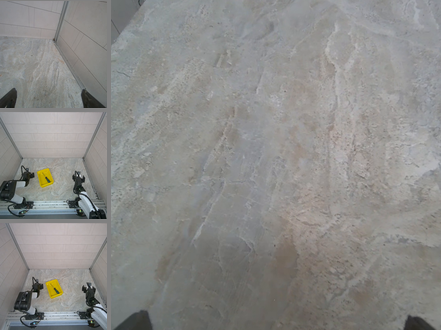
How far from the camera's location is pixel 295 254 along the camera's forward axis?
0.156 meters

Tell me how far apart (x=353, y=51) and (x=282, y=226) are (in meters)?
0.167

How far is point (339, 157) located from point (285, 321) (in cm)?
10.1

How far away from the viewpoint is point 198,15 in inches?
12.00

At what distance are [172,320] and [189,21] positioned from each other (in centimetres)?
27.7

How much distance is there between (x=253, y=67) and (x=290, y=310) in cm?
18.9

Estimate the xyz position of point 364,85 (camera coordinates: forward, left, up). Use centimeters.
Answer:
(22.1, -7.3, 6.1)

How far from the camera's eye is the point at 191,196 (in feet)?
0.602

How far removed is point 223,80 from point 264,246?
0.147m

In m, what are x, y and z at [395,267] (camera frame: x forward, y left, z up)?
(0.147, -0.066, -0.053)

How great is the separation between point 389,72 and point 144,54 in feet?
0.777

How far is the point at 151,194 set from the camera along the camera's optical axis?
18.7 centimetres

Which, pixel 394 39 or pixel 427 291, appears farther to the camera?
pixel 394 39

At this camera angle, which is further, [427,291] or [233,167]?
[233,167]

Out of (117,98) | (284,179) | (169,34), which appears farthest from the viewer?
(169,34)

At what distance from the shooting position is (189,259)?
0.161 m

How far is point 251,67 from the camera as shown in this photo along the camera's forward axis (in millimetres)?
247

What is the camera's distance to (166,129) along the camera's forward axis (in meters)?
0.218

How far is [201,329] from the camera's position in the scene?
0.463ft

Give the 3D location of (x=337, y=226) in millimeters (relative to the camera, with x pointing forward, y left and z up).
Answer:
(162, -37, -35)

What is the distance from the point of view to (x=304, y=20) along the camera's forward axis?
0.911ft

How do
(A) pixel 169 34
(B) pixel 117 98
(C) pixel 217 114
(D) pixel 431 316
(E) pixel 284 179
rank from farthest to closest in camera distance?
(A) pixel 169 34, (B) pixel 117 98, (C) pixel 217 114, (E) pixel 284 179, (D) pixel 431 316

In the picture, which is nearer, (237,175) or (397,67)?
(237,175)
